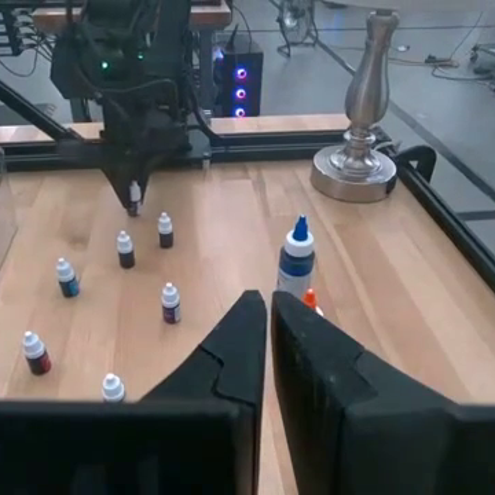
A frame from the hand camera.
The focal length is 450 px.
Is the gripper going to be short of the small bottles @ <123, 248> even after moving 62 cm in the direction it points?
No
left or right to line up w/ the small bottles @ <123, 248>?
Left
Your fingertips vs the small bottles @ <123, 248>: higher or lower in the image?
Lower
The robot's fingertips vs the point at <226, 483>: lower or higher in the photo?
Higher
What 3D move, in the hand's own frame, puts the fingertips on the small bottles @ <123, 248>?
13.1 cm to the left, 13.4 cm down, 40.0 cm forward
